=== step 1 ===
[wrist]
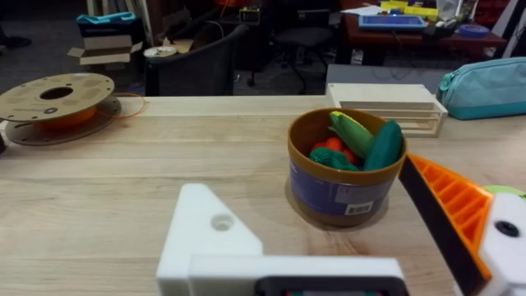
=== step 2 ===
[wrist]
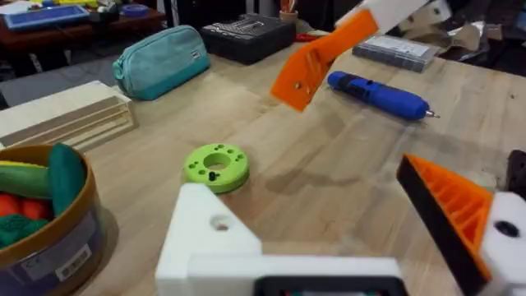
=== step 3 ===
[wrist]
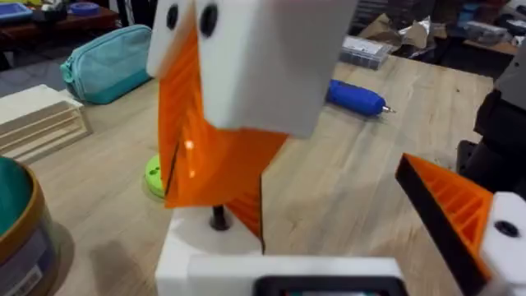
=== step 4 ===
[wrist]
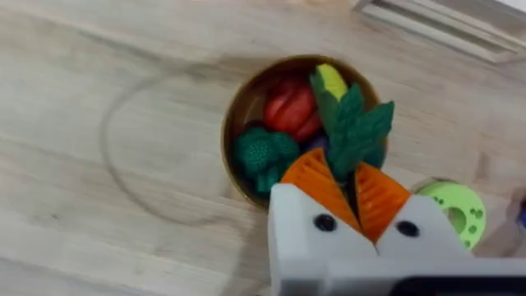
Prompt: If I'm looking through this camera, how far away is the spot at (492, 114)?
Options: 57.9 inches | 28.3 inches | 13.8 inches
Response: 13.8 inches

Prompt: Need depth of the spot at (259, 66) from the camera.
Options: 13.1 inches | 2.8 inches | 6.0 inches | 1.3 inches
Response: 13.1 inches

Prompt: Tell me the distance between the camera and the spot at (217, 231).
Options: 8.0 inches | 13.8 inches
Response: 13.8 inches

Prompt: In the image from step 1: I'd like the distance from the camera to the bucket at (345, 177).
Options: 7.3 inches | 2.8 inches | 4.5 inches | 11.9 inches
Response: 11.9 inches

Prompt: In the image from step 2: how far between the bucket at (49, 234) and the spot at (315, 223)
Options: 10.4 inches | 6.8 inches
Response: 10.4 inches

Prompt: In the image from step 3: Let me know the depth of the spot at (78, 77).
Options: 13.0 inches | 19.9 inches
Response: 19.9 inches

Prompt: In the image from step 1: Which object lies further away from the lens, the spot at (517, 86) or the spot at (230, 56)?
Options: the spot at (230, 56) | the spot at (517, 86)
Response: the spot at (230, 56)

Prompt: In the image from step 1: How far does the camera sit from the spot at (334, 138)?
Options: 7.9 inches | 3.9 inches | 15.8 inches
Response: 15.8 inches

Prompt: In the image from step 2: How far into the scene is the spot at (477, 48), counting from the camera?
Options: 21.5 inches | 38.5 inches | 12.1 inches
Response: 38.5 inches

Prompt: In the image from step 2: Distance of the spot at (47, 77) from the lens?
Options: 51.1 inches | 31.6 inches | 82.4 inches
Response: 51.1 inches

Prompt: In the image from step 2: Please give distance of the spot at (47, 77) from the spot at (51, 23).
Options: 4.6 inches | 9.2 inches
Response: 9.2 inches

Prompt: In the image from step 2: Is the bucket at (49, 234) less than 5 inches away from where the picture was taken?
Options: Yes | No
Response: No

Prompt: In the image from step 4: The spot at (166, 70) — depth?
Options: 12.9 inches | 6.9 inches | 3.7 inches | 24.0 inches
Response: 12.9 inches

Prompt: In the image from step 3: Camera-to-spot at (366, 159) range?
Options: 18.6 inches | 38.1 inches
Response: 18.6 inches

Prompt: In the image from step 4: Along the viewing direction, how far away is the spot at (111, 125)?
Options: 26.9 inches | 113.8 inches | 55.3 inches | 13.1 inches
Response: 13.1 inches

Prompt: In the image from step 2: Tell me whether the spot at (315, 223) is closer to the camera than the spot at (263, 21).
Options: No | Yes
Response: Yes

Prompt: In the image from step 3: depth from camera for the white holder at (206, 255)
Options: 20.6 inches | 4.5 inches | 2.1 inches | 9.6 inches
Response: 4.5 inches

